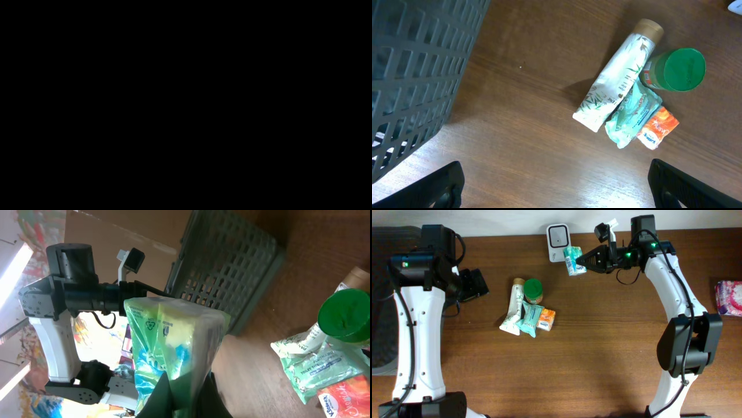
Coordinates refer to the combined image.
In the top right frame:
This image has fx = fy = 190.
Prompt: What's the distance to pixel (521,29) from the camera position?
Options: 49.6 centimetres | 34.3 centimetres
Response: 34.3 centimetres

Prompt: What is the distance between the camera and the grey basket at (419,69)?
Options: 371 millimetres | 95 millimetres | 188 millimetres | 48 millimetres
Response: 188 millimetres

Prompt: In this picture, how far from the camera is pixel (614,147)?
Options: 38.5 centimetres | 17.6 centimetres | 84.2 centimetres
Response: 38.5 centimetres

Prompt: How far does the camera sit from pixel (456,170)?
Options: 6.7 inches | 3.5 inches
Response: 3.5 inches

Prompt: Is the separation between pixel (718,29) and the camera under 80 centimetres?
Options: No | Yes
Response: Yes

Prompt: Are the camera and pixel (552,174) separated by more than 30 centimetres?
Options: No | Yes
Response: Yes

